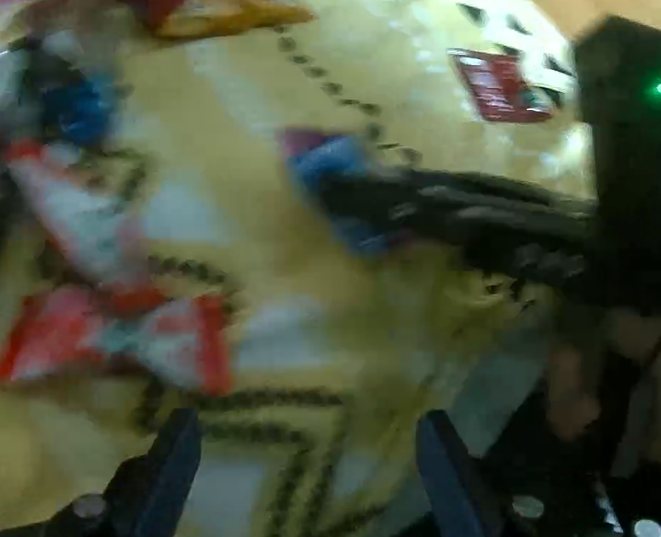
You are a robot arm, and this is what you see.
Looking through the camera, point [164, 480] is about 8 cm away.
The distance from the camera to point [467, 146] is 35 cm.
As for point [288, 427] and point [260, 245], the farther away is point [260, 245].
Seen from the camera, point [96, 217] lies at a depth of 14 cm.
Measured from the camera, point [466, 22] is 47 cm away.
The distance from the camera to point [19, 430] is 10 cm.
